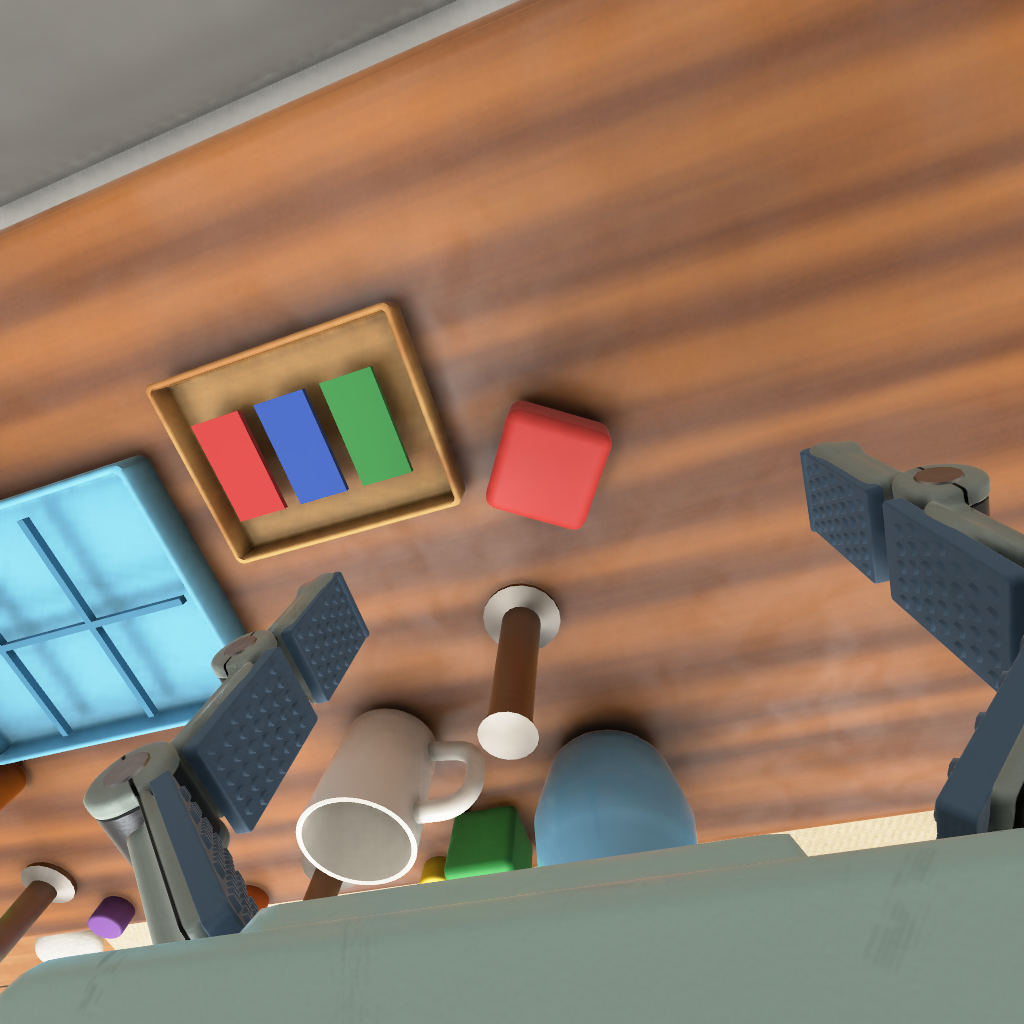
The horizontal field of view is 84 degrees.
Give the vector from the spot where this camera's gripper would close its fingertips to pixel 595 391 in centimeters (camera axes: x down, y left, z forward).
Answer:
(-7.0, -2.5, 10.3)

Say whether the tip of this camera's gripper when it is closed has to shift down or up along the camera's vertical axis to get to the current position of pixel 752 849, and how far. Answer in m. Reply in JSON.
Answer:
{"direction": "down", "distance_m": 0.017}

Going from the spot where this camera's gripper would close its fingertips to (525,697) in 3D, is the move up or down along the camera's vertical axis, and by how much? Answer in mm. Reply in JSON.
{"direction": "down", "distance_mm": 70}

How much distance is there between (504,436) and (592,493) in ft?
0.160

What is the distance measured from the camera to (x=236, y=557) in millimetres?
303

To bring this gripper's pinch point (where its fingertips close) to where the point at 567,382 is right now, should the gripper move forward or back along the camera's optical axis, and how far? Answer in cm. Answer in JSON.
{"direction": "forward", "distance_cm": 10.2}

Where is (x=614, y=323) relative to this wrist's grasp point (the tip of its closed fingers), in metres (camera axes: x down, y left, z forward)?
(-0.099, -0.032, 0.090)

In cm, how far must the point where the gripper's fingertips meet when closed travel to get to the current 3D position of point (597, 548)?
13.8

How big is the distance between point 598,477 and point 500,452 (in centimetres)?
4.7

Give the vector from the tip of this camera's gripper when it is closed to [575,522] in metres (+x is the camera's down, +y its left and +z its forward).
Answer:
(-0.007, -0.015, 0.097)

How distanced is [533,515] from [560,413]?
0.164 feet

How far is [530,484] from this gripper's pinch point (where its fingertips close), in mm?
95

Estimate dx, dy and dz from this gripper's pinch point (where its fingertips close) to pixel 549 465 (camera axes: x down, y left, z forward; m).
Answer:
(-0.033, -0.002, 0.087)

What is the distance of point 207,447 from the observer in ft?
0.904

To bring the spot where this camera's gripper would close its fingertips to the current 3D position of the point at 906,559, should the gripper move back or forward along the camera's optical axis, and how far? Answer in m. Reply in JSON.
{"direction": "back", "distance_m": 0.058}

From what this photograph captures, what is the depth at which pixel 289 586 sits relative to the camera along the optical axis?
0.328m

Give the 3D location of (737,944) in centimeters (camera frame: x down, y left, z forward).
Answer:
(2.8, -1.4, 3.6)

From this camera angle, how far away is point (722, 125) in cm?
22.8

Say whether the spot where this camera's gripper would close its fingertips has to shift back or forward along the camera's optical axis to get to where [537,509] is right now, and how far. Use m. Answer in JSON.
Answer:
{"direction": "forward", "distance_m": 0.096}

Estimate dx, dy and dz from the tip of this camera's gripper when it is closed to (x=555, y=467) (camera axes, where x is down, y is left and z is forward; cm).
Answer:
(-3.2, -0.4, 8.8)
